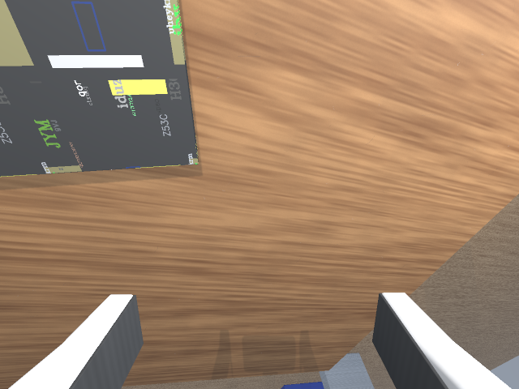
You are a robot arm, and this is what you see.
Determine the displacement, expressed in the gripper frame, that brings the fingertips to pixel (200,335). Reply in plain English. 87 mm to the left, 262 mm down and 262 mm forward, relative to the hand.
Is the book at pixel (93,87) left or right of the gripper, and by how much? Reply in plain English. It comes to 102 mm to the left.
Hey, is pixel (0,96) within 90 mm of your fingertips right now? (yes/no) No
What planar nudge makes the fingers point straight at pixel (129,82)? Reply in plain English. The move is 80 mm to the left and 81 mm up.
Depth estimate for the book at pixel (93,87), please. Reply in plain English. 166 mm.
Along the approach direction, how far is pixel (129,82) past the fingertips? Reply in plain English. 113 mm ahead.
